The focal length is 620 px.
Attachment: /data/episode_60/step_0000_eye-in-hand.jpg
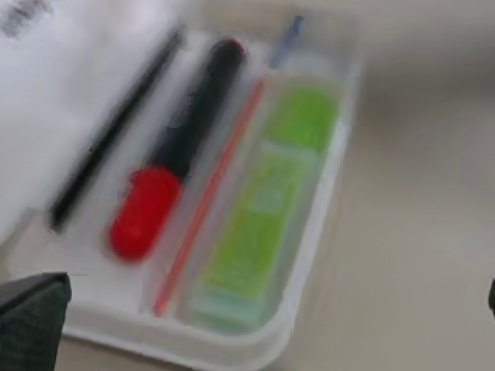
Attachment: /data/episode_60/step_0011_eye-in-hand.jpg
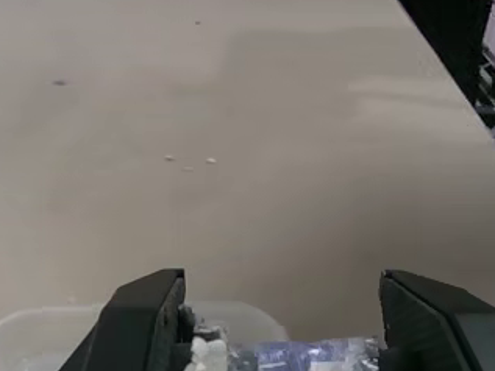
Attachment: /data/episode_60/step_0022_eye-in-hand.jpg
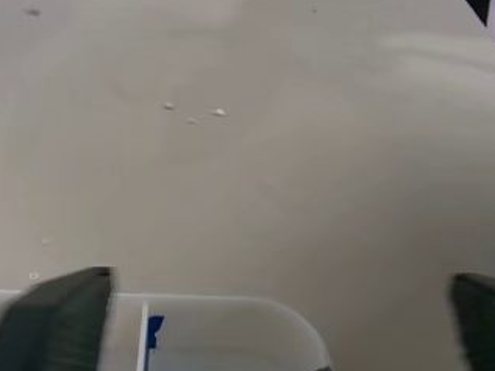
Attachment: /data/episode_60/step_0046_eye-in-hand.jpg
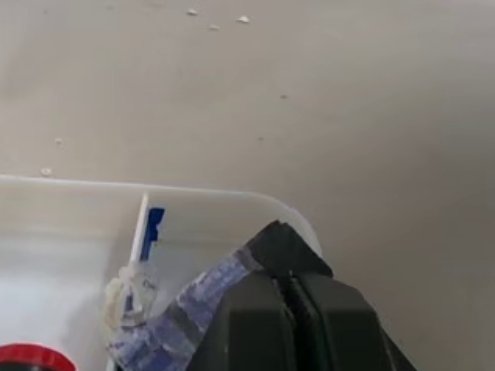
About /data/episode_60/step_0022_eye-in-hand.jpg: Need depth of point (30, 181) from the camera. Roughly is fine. 19 cm
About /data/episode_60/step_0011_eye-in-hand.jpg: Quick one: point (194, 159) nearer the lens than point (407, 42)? yes
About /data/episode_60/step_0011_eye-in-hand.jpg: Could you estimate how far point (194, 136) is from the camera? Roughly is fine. 29 cm
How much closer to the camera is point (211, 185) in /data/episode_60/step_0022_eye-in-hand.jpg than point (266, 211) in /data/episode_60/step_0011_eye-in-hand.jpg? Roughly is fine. 5 cm
